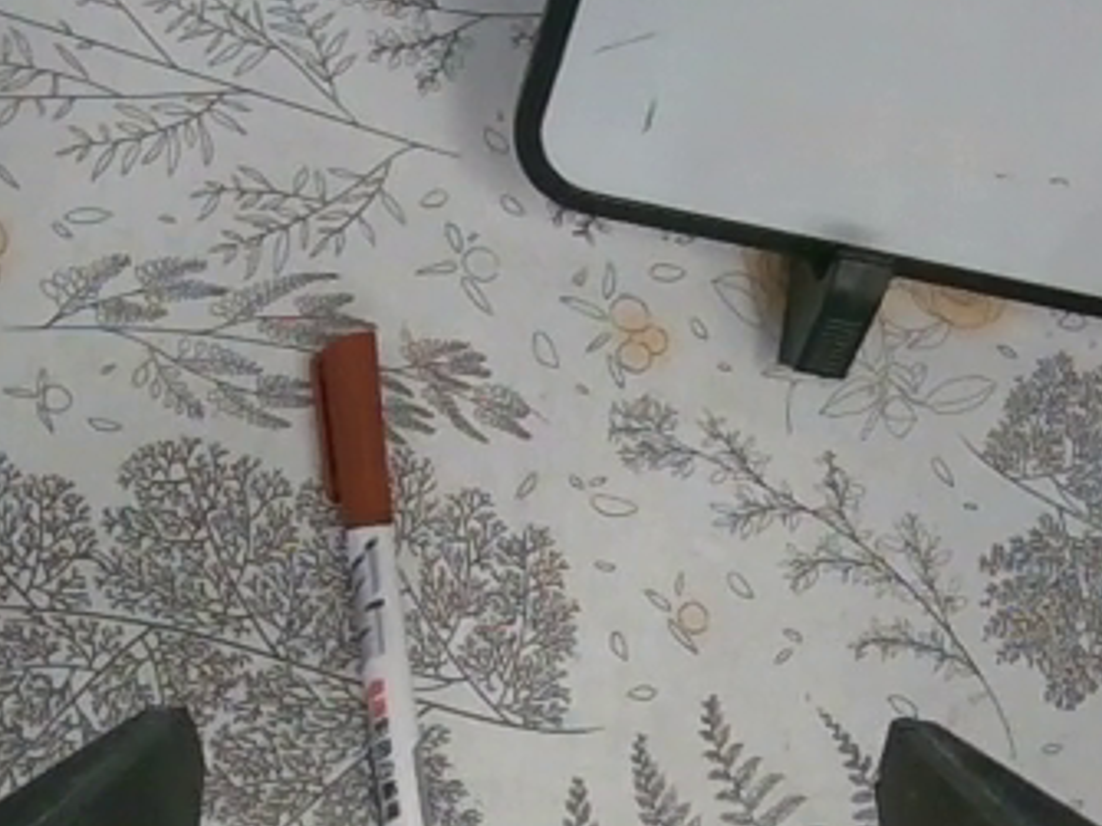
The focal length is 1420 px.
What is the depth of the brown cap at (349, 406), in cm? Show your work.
Actual span ≈ 4.0 cm
Edges: (342, 338), (362, 524)
Apparent span = √((362 - 342)² + (524 - 338)²) = 187 px
Distance = focal length × actual span / apparent span = 1420 × 4.0 / 187 = 30.4 cm
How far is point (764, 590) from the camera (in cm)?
33.6
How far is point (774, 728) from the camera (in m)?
0.33
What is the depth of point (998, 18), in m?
0.28
